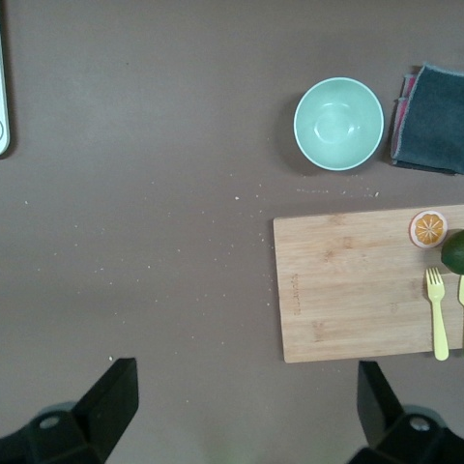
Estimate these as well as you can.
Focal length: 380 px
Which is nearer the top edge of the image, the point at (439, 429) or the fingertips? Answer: the fingertips
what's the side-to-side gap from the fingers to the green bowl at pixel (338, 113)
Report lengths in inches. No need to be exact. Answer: right: 4
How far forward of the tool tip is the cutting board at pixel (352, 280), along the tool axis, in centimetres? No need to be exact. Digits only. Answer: 41
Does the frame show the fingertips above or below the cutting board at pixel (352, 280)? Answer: below
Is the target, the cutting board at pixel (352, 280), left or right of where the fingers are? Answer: right
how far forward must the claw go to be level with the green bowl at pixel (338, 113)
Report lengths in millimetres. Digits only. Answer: 391
